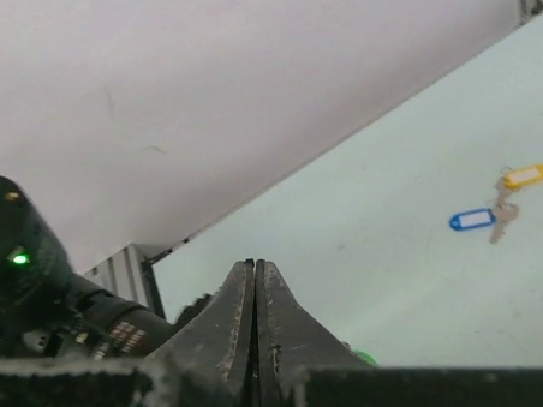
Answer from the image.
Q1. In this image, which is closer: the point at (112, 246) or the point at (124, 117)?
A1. the point at (124, 117)

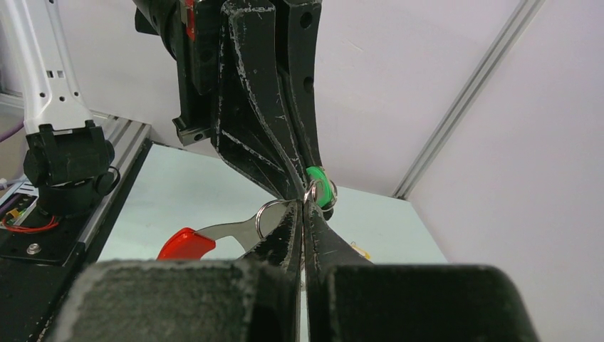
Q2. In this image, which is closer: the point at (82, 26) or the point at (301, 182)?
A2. the point at (301, 182)

